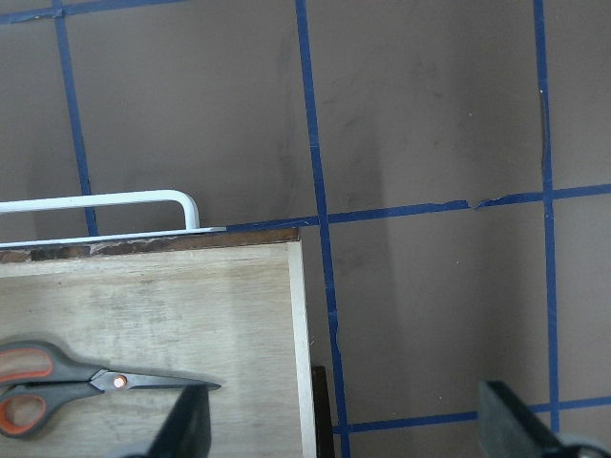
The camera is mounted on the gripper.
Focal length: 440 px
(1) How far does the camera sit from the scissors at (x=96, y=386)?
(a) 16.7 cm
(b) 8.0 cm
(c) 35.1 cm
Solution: c
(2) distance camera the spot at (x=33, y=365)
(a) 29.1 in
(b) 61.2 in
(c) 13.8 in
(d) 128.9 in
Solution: c
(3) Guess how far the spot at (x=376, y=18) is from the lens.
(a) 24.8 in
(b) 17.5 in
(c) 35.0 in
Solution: b
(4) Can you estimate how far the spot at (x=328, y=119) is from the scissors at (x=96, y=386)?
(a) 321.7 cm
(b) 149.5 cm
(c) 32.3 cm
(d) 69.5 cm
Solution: c
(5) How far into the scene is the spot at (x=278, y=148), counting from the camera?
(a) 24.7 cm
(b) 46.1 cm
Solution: b
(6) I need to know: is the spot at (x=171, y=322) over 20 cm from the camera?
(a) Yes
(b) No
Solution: a
